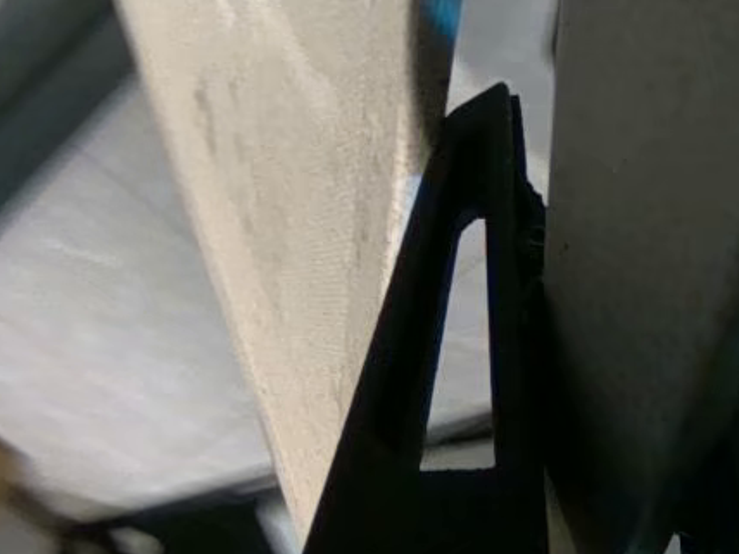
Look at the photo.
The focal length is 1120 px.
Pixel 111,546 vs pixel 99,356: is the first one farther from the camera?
no
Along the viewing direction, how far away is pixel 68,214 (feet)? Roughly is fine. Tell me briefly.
Looks like 7 feet.
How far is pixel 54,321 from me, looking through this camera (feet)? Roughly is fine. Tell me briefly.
Around 7 feet.
